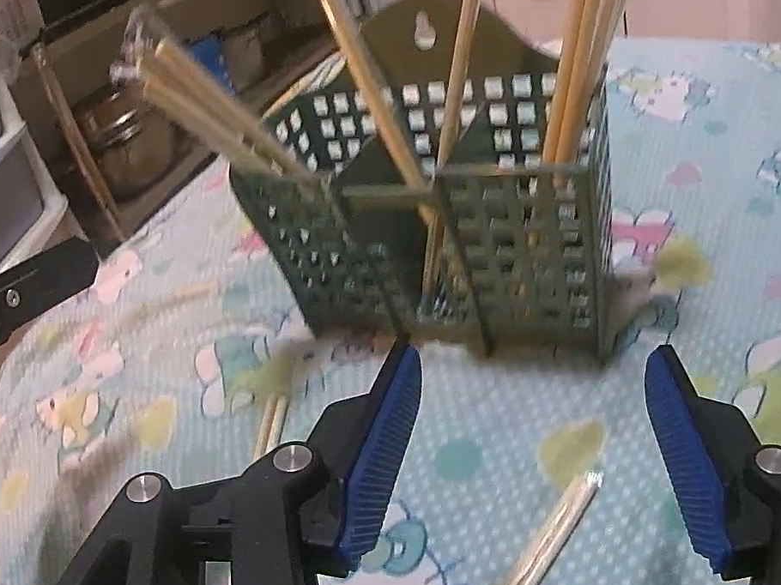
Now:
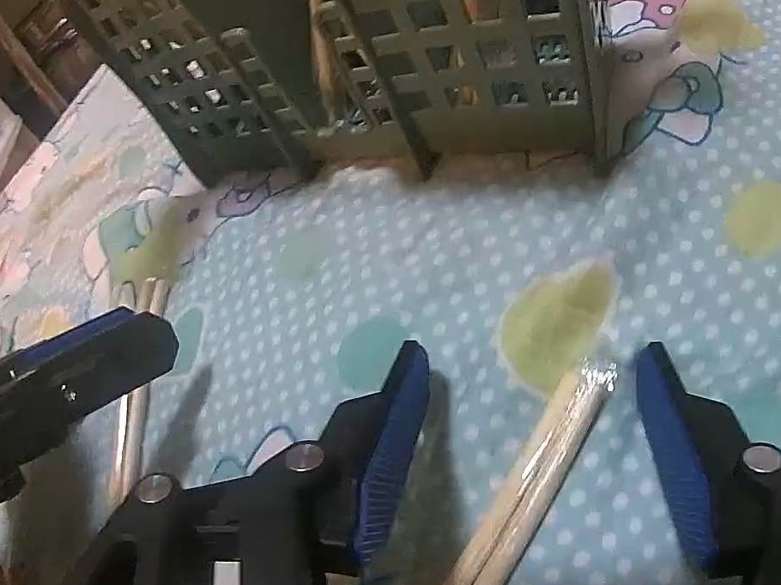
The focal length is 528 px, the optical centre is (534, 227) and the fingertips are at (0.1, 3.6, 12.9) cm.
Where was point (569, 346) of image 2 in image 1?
[579, 462]
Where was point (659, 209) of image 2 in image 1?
[633, 389]
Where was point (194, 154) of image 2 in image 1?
[311, 312]
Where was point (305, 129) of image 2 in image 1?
[408, 313]
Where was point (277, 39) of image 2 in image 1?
[397, 249]
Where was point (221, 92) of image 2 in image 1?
[355, 280]
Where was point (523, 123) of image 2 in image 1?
[555, 330]
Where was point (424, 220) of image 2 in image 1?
[489, 383]
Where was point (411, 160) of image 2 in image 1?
[480, 344]
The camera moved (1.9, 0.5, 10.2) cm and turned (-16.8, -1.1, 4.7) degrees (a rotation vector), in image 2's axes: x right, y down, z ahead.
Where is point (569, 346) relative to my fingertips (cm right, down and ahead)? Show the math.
In image 1: (579, 462)
Lens distortion: too large to triangulate
Estimated depth ≈ 12.3 cm
Right of the camera = (x − centre x) × depth / focal length = (569 − 534) × 12.3 / 528 = 0.8 cm
Down from the camera = (y − centre y) × depth / focal length = (346 − 227) × 12.3 / 528 = 2.8 cm
From the fingertips = (right, down, depth) − fingertips = (0.8, 2.8, 12.3) − (0.1, 3.6, 12.9) = (0.7, -0.8, -0.6) cm
If I closed now, would that point be between the fingertips? yes
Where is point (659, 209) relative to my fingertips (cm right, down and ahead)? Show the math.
In image 1: (633, 389)
Lens distortion: too large to triangulate
Estimated depth ≈ 13.8 cm
Right of the camera = (x − centre x) × depth / focal length = (659 − 534) × 13.8 / 528 = 3.3 cm
Down from the camera = (y − centre y) × depth / focal length = (209 − 227) × 13.8 / 528 = -0.5 cm
From the fingertips = (right, down, depth) − fingertips = (3.3, -0.5, 13.8) − (0.1, 3.6, 12.9) = (3.2, -4.1, 0.9) cm
If I closed now, would that point be between the fingertips? no
